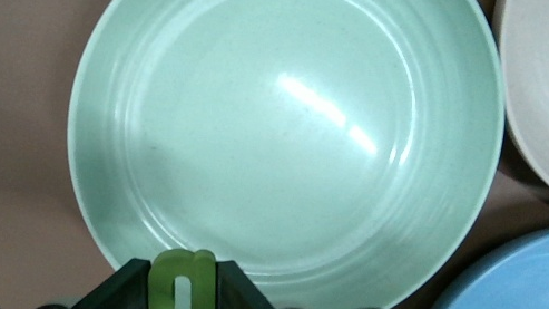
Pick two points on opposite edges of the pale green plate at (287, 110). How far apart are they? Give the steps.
Physical size ≈ 19.5 cm
Opposite edges: (86, 49), (497, 155)
Size in the image = √((497 − 86)² + (155 − 49)²) = 424 px
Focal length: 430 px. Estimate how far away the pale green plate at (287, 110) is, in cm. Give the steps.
Depth = focal length × physical size / size in the image = 430 × 19.5 / 424 = 19.8 cm
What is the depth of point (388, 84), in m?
0.215
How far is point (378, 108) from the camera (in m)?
0.218
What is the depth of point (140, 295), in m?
0.142
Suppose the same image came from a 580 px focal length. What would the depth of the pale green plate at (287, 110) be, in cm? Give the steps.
Depth = focal length × physical size / size in the image = 580 × 19.5 / 424 = 26.7 cm
